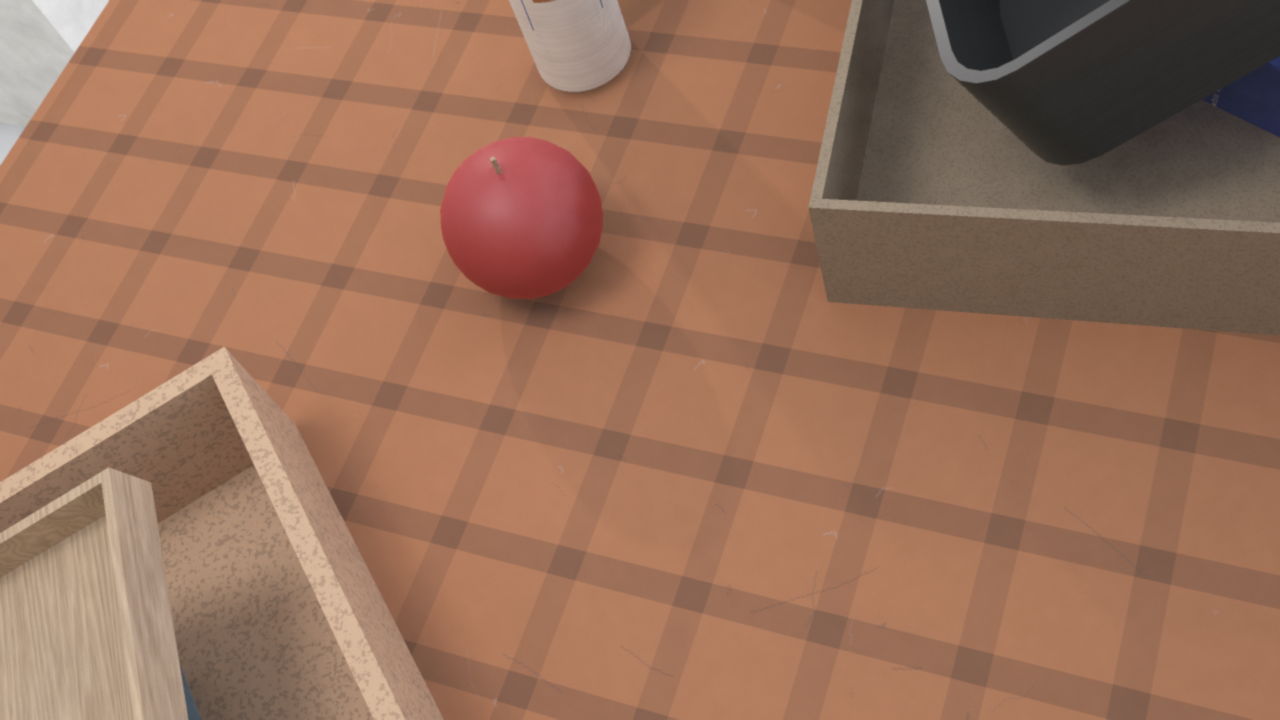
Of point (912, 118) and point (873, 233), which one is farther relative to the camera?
point (912, 118)

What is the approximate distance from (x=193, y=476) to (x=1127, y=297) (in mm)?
435

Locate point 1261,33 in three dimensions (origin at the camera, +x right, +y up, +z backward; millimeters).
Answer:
(244, 128, -553)

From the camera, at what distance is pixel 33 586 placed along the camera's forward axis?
22.75 inches

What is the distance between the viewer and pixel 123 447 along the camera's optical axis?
2.071 ft

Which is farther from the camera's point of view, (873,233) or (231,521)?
(231,521)

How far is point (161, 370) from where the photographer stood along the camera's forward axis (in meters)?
0.733

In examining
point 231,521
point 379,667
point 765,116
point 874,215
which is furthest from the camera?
point 765,116

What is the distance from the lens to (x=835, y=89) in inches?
24.80

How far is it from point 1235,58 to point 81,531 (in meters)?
0.505

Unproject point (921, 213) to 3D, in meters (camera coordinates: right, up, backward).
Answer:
(0.117, 0.061, -0.586)

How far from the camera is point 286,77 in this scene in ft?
2.705

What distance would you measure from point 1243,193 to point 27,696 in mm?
564

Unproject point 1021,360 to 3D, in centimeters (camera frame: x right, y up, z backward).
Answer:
(17.0, 0.0, -62.5)

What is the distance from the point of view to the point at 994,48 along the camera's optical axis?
0.645 metres

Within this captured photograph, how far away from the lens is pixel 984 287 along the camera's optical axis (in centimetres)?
62.3

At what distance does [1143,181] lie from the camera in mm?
654

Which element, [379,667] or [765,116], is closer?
[379,667]

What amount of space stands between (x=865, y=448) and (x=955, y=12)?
19.7 centimetres

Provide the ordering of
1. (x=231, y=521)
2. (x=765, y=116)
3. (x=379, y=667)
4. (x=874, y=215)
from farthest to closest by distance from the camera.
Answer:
(x=765, y=116) → (x=231, y=521) → (x=874, y=215) → (x=379, y=667)

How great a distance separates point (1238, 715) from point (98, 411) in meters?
0.554

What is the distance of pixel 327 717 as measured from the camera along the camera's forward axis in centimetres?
60.9

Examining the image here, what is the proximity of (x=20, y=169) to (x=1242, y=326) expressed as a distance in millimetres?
675
